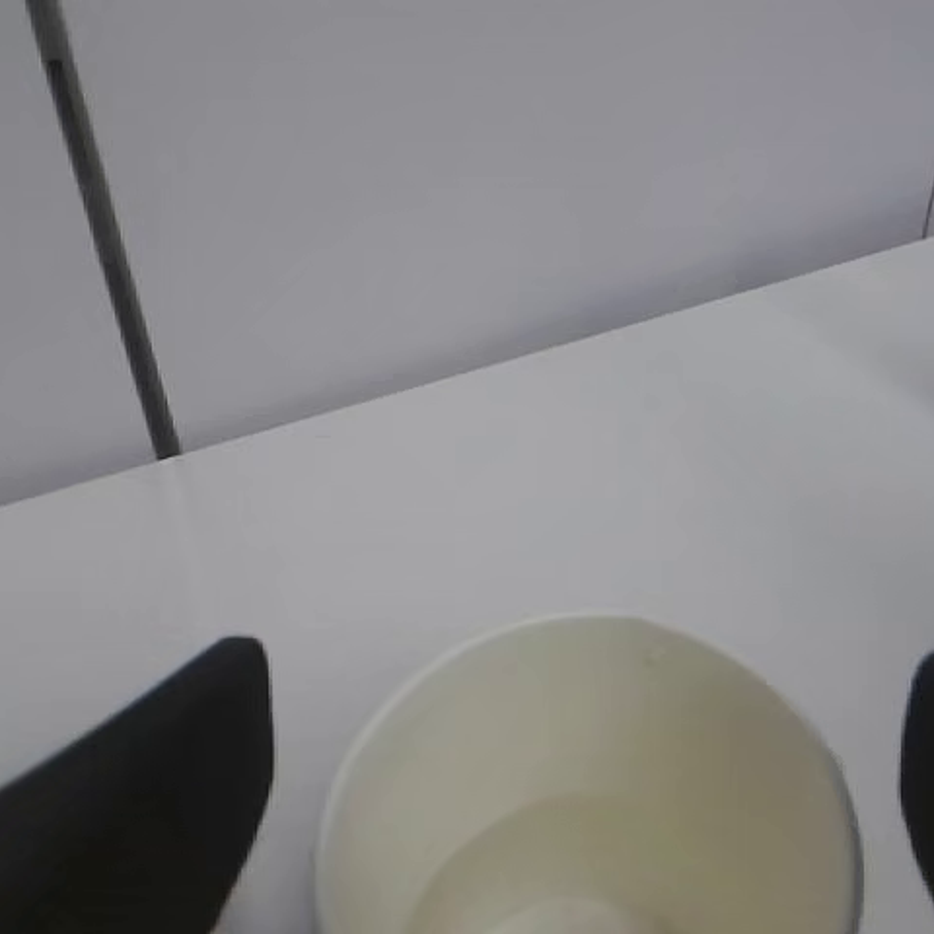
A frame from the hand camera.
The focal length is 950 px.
The gap from the gripper tips to the cup at (592, 779) is around 5.6 cm.
